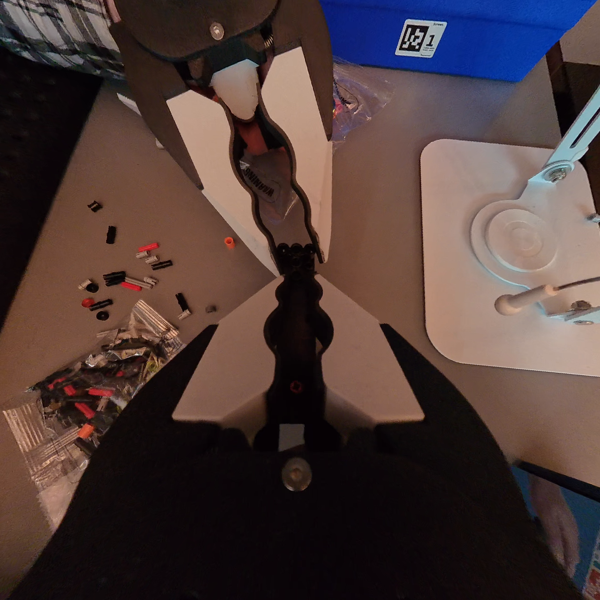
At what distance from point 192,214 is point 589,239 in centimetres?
37.3

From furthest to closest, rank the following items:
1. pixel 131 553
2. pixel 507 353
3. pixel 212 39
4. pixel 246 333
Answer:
pixel 507 353
pixel 212 39
pixel 246 333
pixel 131 553

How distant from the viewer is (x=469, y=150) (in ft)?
0.851

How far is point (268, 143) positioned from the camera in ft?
0.495

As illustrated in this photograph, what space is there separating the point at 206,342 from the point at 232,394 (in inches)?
0.96

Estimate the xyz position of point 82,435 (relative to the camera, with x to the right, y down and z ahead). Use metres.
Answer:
(-0.153, 0.095, 0.177)

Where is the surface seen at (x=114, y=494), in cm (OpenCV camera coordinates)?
(-3.6, 3.8, 4.9)

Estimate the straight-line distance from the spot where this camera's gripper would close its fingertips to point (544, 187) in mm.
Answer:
273

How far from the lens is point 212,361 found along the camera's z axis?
3.10 inches

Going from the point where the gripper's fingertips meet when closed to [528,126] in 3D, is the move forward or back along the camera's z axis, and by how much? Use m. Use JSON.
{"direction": "forward", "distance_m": 0.121}

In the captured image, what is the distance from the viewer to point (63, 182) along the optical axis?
9.42 inches

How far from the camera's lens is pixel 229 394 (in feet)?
0.225

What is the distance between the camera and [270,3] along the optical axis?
10.7 cm

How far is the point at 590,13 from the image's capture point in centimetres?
32.3

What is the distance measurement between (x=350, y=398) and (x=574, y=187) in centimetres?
34.3

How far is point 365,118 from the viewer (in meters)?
0.237

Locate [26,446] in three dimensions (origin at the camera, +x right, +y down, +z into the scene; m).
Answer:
(-0.187, 0.100, 0.172)

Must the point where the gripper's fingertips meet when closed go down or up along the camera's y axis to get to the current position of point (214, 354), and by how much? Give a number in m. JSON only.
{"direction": "down", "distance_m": 0.032}

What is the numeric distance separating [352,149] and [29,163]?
29.8 centimetres

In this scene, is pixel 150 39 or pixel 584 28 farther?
pixel 584 28

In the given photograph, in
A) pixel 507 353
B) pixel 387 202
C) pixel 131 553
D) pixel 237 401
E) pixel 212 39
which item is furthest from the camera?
pixel 387 202

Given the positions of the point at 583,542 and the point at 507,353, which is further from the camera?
the point at 507,353

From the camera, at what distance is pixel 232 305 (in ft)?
0.707

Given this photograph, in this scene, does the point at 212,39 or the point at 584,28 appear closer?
the point at 212,39

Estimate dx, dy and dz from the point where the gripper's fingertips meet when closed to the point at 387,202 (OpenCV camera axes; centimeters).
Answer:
(8.5, -8.0, 9.3)

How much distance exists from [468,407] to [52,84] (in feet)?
1.353

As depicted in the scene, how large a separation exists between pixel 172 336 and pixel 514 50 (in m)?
0.433
